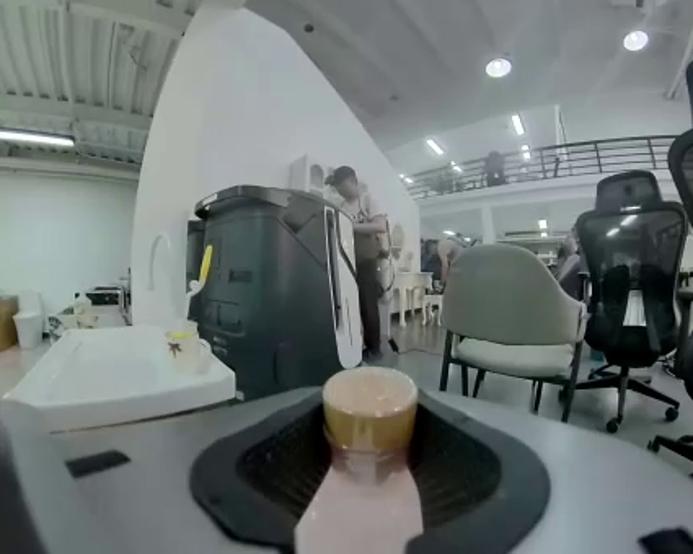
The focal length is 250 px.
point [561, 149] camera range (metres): 3.6
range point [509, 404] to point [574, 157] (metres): 5.4
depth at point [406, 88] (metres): 4.8
